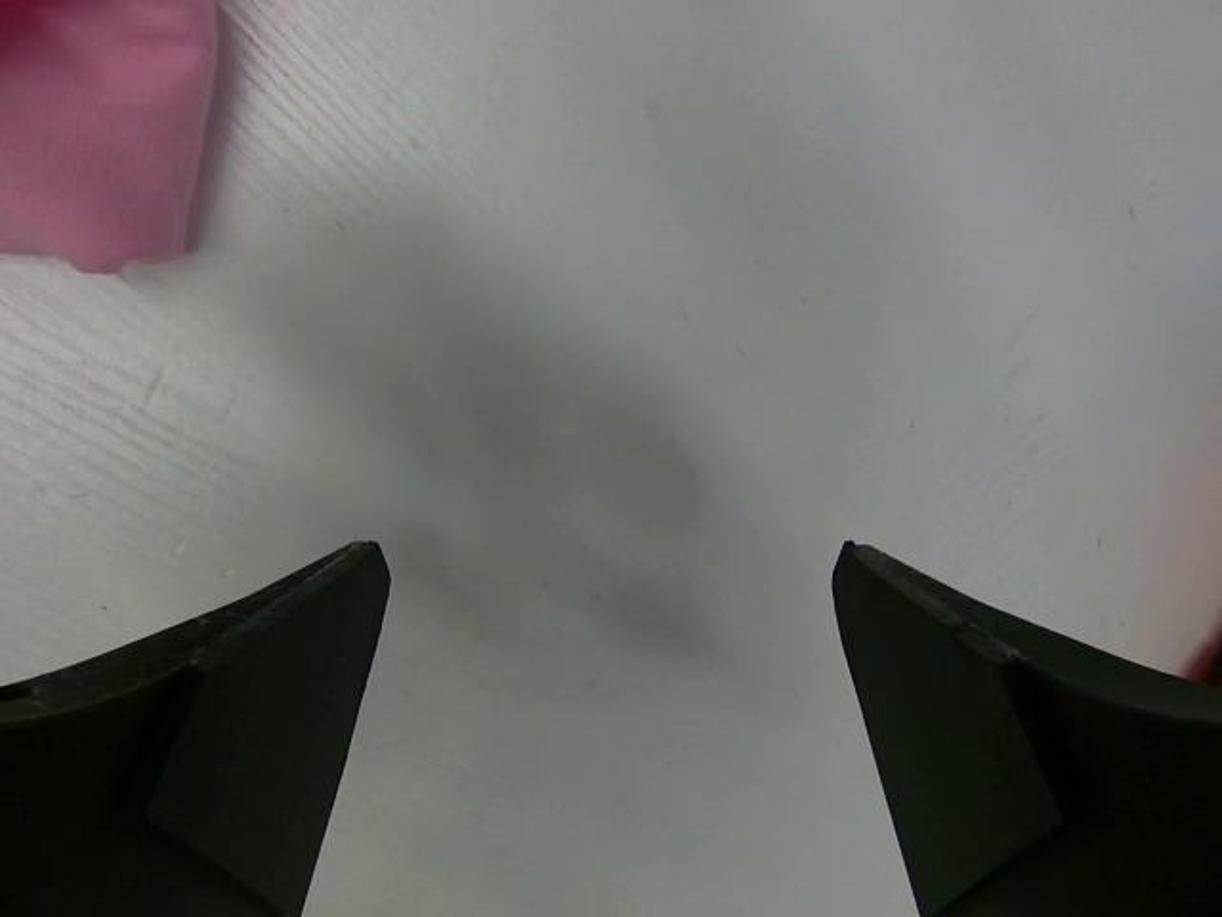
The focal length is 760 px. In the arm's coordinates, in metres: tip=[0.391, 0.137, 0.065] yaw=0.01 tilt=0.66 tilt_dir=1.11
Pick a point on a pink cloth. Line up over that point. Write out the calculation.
Pink cloth: pixel (104, 77)
Where the gripper would land: (533, 474)
Error right in the image ≈ -0.082 m
Error up in the image ≈ 0.091 m
Image right, in the arm's axes = (cos(yaw), sin(yaw)) = (cos(0.01), sin(0.01)) = (1.000, 0.010)
Image up, in the arm's axes = (-sin(yaw), cos(yaw)) = (-0.010, 1.000)
Move = error right · image right + error up · image up = -0.082 · (1.000, 0.010) + 0.091 · (-0.010, 1.000) = (-0.083, 0.090) m
New position = tip + move = (0.391, 0.137) + (-0.083, 0.090) = (0.308, 0.227) m
Length of the move = √((-0.083)² + 0.090²) = 0.122 m
Lined up before moving (within 0.02 m)? 0.122 ≥ 0.02, so no
